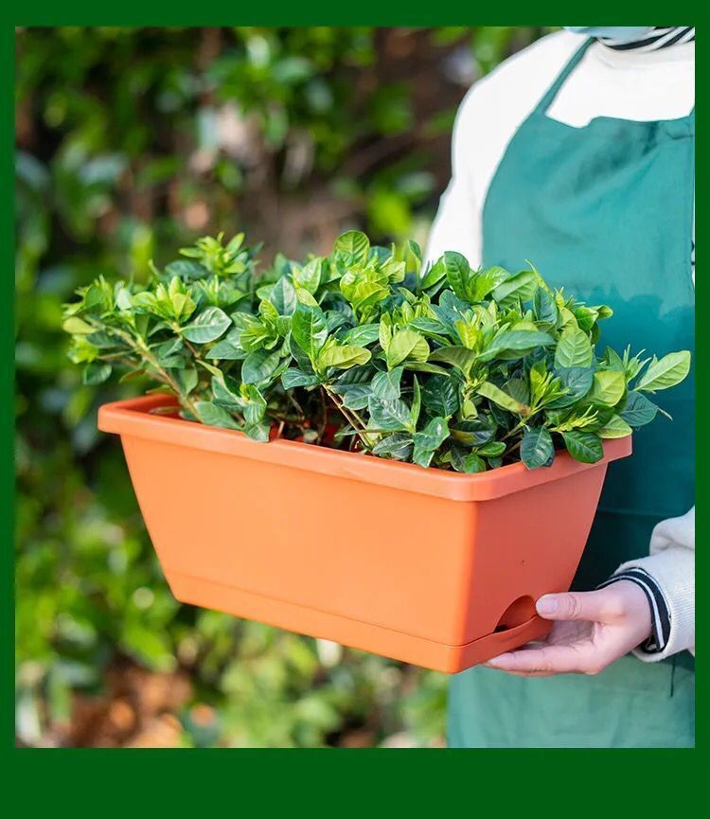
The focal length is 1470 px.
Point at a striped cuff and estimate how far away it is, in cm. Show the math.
Position in the image: (654, 606)
Opposite edges: (631, 568), (665, 648)
Size in the image = sqrt((665 - 631)**2 + (648 - 568)**2) = 87 px
True size ~ 7.1 cm
Distance = focal length * true size / size in the image = 1470 * 7.1 / 87 = 120.0 cm
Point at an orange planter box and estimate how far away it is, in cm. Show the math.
Position in the image: (356, 536)
Opposite edges: (136, 494), (572, 574)
Size in the image = sqrt((572 - 136)**2 + (574 - 494)**2) = 443 px
True size ~ 35.0 cm
Distance = focal length * true size / size in the image = 1470 * 35.0 / 443 = 116.1 cm
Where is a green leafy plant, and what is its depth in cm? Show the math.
Position in the image: (372, 354)
Opposite edges: (69, 316), (675, 382)
Size in the image = sqrt((675 - 69)**2 + (382 - 316)**2) = 610 px
True size ~ 47.1 cm
Distance = focal length * true size / size in the image = 1470 * 47.1 / 610 = 113.5 cm
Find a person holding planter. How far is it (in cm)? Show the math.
Position in the image: (632, 254)
Opposite edges: (587, 32), (604, 742)
Size in the image = sqrt((604 - 587)**2 + (742 - 32)**2) = 710 px
True size ~ 64.1 cm
Distance = focal length * true size / size in the image = 1470 * 64.1 / 710 = 132.7 cm
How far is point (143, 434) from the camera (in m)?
1.231
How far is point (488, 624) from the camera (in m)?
1.148
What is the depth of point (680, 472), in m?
1.293
